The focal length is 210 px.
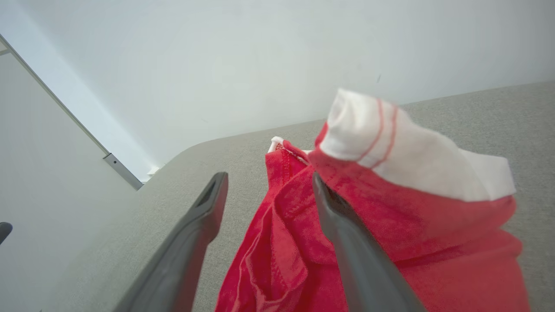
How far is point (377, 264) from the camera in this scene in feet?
0.210

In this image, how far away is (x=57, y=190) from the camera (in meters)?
0.836

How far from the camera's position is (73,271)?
1.263 ft

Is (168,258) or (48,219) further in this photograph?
(48,219)

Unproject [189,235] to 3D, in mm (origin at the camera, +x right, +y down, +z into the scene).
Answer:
(-30, 21, 72)

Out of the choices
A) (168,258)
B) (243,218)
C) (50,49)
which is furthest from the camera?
(50,49)

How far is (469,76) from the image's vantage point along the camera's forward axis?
0.396 m

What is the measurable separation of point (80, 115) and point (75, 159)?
19.1 cm

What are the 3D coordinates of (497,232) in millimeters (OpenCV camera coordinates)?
(161, 44, 149)

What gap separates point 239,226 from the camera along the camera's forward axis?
26.1 cm

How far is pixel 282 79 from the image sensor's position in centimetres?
55.2

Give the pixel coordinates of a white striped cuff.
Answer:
(390,152)

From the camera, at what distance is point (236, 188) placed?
334 millimetres

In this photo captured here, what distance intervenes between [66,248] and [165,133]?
1.924ft

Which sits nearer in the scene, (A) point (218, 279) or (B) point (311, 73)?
(A) point (218, 279)

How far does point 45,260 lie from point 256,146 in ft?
2.948

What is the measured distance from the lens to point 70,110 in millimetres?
865

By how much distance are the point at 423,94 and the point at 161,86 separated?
0.776 m
